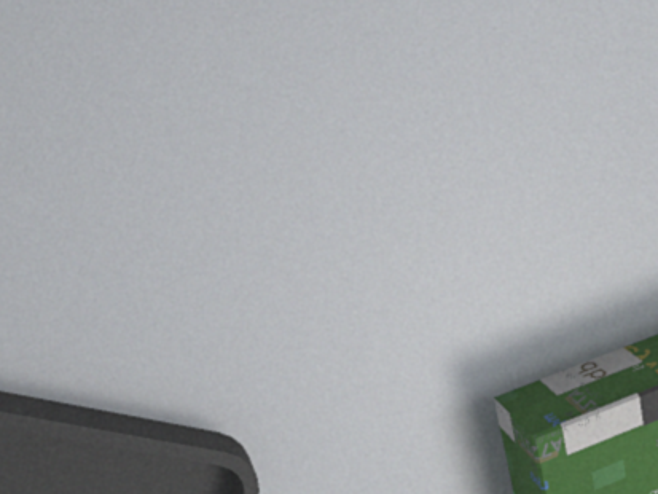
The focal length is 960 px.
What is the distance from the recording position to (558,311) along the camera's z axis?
0.259m

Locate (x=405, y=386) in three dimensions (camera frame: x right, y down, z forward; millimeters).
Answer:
(20, 37, 252)

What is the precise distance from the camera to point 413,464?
0.855 ft

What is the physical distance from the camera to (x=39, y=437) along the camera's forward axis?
22.5cm

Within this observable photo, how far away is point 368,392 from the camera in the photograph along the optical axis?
250mm

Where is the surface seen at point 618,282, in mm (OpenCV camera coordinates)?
(80, 10, 261)

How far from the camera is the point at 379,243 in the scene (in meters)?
0.238

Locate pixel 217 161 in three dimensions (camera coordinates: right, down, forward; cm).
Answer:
(-2.6, -2.0, 22.1)

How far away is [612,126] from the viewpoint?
0.807 feet

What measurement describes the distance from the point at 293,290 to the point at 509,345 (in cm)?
6.3

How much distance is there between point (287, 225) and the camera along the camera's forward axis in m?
0.230

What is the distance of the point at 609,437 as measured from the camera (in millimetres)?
246

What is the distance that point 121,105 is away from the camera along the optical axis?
21.1cm

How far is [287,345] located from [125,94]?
0.239 feet
